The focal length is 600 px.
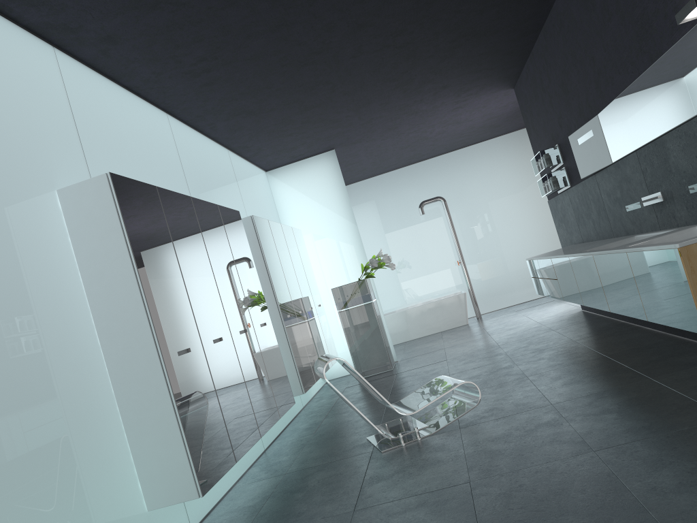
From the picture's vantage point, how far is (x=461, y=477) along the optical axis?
3915mm

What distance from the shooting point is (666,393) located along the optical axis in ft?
14.4

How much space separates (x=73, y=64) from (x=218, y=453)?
3236mm

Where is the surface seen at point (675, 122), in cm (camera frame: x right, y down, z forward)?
(252, -117, 465)

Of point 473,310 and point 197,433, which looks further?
point 473,310

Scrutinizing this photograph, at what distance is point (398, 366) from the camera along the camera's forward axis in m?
9.61

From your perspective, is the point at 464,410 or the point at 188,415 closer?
the point at 188,415

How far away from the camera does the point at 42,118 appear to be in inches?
162

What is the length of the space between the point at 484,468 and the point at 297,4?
12.8 feet

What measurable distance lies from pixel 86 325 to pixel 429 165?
36.1ft

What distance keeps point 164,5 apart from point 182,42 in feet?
2.11

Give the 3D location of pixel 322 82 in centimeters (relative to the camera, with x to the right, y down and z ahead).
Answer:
(-30, -223, 700)

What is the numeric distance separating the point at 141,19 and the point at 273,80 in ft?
6.94

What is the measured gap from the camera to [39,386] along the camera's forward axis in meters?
3.31

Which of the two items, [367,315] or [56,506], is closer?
[56,506]

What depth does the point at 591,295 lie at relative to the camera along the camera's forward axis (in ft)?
19.3

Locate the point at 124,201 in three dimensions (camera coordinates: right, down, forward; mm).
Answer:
(-1508, -489, 4056)

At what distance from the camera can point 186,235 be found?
16.3 ft

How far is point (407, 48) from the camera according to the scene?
674cm

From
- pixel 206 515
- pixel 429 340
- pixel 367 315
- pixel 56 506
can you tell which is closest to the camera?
pixel 56 506

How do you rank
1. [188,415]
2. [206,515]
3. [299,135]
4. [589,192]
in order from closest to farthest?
1. [188,415]
2. [206,515]
3. [589,192]
4. [299,135]

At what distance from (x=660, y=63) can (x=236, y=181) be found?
18.2 feet

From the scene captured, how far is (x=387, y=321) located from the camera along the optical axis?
507 inches
